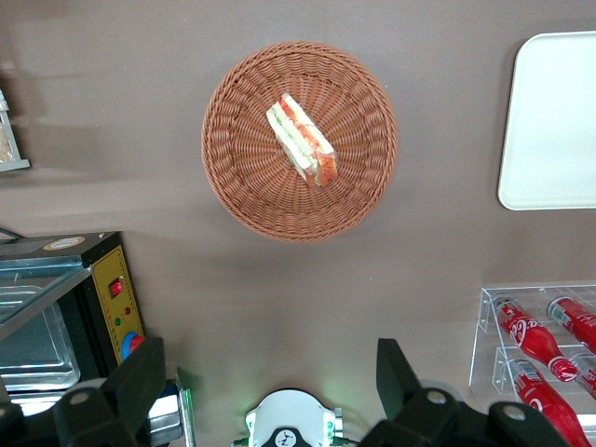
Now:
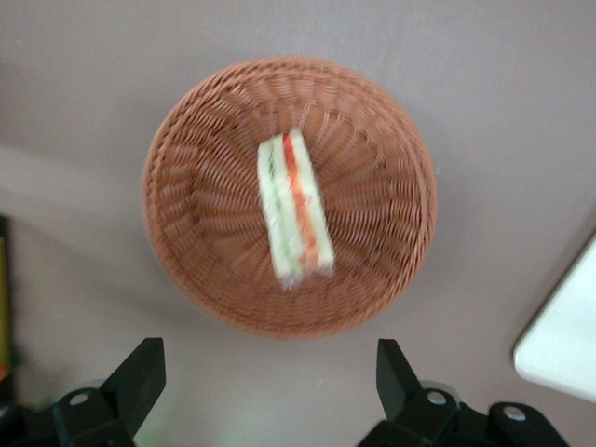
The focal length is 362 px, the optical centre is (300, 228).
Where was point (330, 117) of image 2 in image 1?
[303, 79]
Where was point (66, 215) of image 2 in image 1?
[156, 215]
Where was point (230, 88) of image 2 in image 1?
[236, 81]
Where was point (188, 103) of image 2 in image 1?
[215, 99]
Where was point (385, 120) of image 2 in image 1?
[336, 64]
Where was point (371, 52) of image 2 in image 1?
[313, 29]
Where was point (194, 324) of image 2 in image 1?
[264, 265]
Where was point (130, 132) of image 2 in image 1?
[182, 140]
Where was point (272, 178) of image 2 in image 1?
[281, 124]
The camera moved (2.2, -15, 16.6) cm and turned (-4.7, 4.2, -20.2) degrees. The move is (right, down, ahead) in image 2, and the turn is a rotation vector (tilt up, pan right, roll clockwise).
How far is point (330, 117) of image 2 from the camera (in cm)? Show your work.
In image 1: (303, 79)
Lens distortion: small
With the camera's turn undone = (303, 79) rotated by (4.7, -4.2, 20.2) degrees = (335, 50)
Shift in y = 50 - 117 = -67 px
Pixels from centre = 50 - 228 = -178 px
Depth = (focal length × move down - pixels from centre × move ahead) / shift = (362 × (-15) - (-178) × 16.6) / (-67) = (-5430 - (-2954.8)) / (-67) = -2475.2 / (-67) = 36.9 cm
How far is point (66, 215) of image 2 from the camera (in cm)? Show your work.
In image 1: (156, 215)
Lens distortion: small
With the camera's turn undone = (156, 215) rotated by (4.7, -4.2, 20.2) degrees = (142, 129)
Shift in y = 129 - 215 = -86 px
Pixels from centre = 129 - 228 = -99 px
Depth = (focal length × move down - pixels from centre × move ahead) / shift = (362 × (-15) - (-99) × 16.6) / (-86) = (-5430 - (-1643.4)) / (-86) = -3786.6 / (-86) = 44.0 cm
